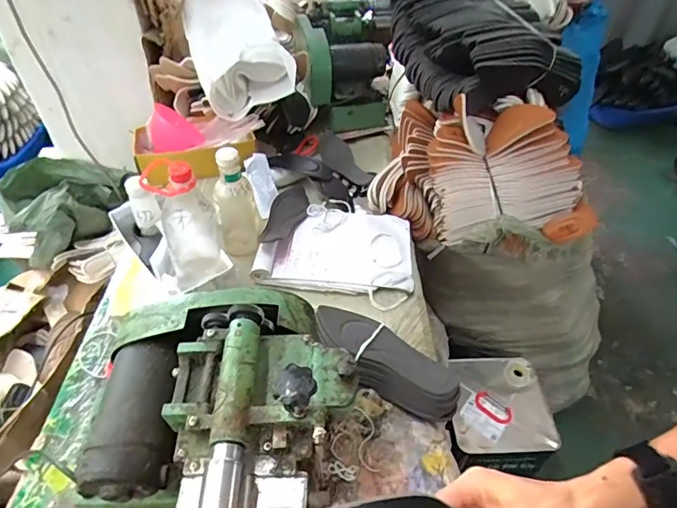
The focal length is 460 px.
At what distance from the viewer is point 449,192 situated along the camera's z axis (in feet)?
3.102

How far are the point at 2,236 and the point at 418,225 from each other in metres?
1.238

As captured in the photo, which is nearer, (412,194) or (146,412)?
(146,412)

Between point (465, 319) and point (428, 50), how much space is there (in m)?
0.654

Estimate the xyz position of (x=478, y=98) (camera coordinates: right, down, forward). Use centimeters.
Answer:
(27.1, -30.0, 89.7)

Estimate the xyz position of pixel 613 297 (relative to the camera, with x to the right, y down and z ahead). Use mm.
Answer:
(950, 151, 1606)

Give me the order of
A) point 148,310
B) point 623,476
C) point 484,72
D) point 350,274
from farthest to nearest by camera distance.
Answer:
point 350,274
point 484,72
point 148,310
point 623,476

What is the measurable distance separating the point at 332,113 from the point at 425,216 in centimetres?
40.8

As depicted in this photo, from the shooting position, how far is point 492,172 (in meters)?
0.870

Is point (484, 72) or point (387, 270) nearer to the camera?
point (484, 72)

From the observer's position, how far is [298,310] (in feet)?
1.904

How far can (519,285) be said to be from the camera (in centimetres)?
106.3

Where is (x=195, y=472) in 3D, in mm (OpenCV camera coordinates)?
(-138, 210, 447)

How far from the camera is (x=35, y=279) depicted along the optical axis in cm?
131.7

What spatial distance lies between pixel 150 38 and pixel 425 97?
2.069 feet

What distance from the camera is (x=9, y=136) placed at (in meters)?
2.018

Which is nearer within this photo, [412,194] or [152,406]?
[152,406]

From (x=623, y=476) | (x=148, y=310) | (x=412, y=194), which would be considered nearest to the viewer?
(x=623, y=476)

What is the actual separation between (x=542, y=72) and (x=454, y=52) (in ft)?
0.515

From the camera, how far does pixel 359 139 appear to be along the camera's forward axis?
1223mm

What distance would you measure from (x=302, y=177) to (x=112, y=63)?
20.39 inches

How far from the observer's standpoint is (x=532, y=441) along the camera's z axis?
104.0 centimetres

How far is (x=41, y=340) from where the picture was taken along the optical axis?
129.2 centimetres
